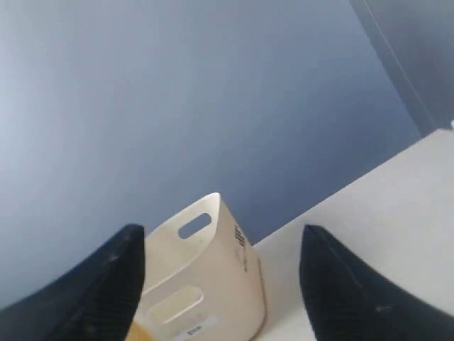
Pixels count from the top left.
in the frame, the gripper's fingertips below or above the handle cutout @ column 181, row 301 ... above
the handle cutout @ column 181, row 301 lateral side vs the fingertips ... left
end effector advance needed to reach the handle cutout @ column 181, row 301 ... 0.307 m
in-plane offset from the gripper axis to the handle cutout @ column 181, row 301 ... 0.060 m left, 0.307 m down
